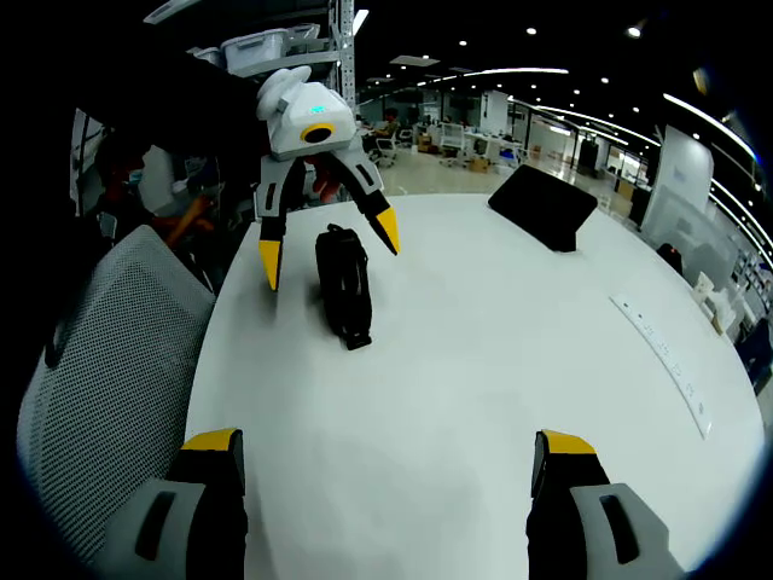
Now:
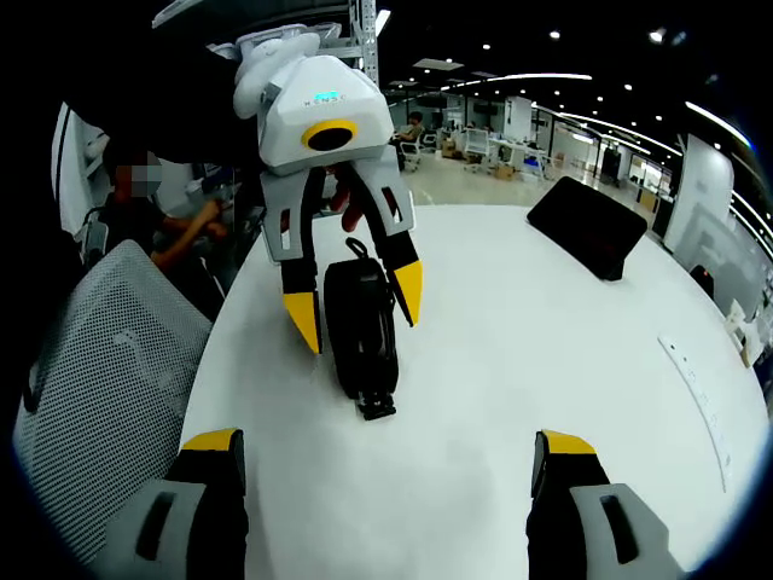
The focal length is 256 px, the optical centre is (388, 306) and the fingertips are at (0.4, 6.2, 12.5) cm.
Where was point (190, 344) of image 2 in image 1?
[196, 320]
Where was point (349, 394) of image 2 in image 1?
[335, 330]
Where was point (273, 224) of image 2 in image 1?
[263, 193]
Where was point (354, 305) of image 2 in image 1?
[338, 255]
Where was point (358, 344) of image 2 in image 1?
[340, 283]
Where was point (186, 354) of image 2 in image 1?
[193, 329]
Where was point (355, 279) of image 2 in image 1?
[337, 241]
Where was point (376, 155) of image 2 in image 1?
[348, 145]
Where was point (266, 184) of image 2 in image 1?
[264, 165]
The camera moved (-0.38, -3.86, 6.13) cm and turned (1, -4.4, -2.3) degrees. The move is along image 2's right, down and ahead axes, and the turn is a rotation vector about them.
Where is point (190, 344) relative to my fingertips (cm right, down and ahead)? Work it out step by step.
Same point in image 1: (196, 320)
Lens distortion: too large to triangulate
Estimated depth ~ 23.0 cm
Right of the camera ~ -23.1 cm
Down from the camera ~ 4.4 cm
From the fingertips = (right, down, depth) - fingertips = (-23.1, 4.4, 23.0) - (0.4, 6.2, 12.5) = (-23.5, -1.8, 10.5) cm
Between the fingers? no
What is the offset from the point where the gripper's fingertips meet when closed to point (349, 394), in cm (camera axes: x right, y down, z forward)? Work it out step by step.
Same point in image 1: (335, 330)
Lens distortion: small
Without the rotation = (335, 330) rotated by (-1, 4.4, 2.3) degrees = (354, 332)
Disparity in y = 332 - 394 = -62 px
Pixels from centre = 332 - 306 = 26 px
Depth = (focal length * move down - pixels from centre * move ahead) / disparity = (256 * (-3.86) - 26 * 6.13) / (-62) = (-988.16 - 159.38) / (-62) = -1147.54 / (-62) = 18.5 cm
Right of the camera ~ -3.0 cm
Down from the camera ~ 6.6 cm
From the fingertips = (right, down, depth) - fingertips = (-3.0, 6.6, 18.5) - (0.4, 6.2, 12.5) = (-3.4, 0.4, 6.0) cm
Between the fingers? no
